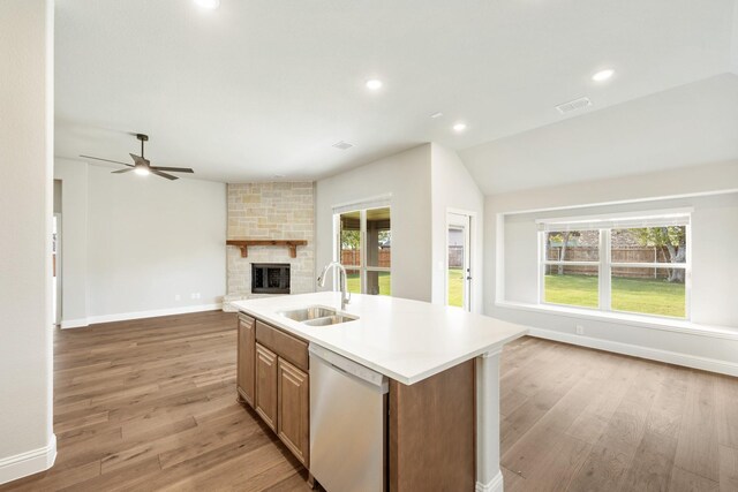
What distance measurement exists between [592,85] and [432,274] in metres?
2.57

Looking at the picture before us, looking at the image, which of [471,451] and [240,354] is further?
[240,354]

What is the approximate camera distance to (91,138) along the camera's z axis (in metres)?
4.04

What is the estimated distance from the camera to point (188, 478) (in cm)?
178

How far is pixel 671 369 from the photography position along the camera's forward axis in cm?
342

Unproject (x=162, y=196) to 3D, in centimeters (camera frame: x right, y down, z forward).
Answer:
(-410, -98, 599)

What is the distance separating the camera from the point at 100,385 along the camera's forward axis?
297cm

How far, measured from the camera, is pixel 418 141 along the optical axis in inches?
162

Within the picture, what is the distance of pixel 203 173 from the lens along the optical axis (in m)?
5.81

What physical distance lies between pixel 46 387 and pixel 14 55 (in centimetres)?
193

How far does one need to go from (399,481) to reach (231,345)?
3.63m

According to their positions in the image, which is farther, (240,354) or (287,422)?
(240,354)

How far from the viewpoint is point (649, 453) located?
2021mm

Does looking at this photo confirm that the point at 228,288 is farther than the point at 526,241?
Yes

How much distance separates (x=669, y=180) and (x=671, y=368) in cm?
219

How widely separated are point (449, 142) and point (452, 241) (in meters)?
1.52

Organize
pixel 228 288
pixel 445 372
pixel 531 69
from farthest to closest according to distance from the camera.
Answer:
pixel 228 288 > pixel 531 69 > pixel 445 372

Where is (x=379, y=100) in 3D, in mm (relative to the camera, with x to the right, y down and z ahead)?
(109, -1442, 3002)

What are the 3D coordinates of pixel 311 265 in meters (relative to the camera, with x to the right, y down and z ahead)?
(-1.24, 0.43, 6.59)

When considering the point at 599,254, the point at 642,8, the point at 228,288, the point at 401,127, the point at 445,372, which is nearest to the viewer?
the point at 445,372

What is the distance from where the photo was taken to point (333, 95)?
2.88 m

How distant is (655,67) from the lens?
96.2 inches

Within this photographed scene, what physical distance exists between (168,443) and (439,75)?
3.49 m
